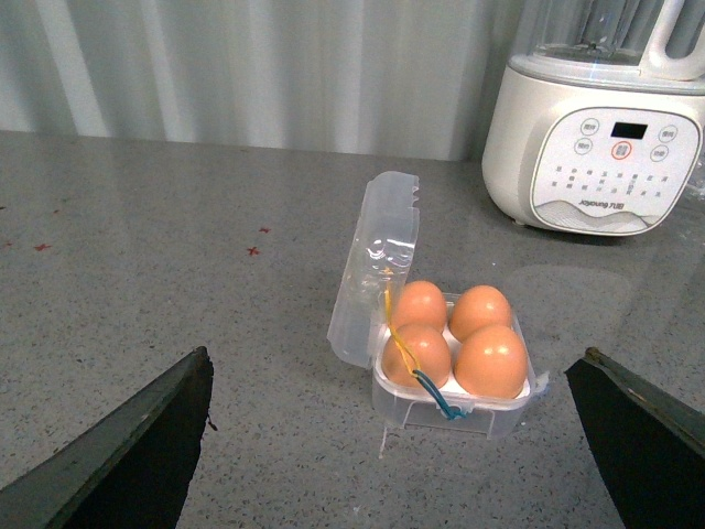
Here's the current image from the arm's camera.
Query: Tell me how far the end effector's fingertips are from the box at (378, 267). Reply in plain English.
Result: Distance from the claw tips to the box is estimated at 13.0 cm.
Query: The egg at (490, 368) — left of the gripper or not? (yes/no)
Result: No.
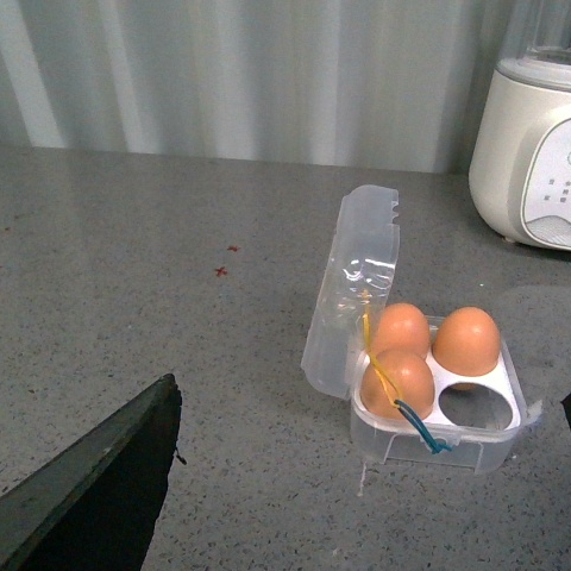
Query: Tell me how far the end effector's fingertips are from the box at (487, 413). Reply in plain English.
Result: Distance from the claw tips to the box is estimated at 21.4 cm.
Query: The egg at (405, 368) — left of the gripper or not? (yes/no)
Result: No.
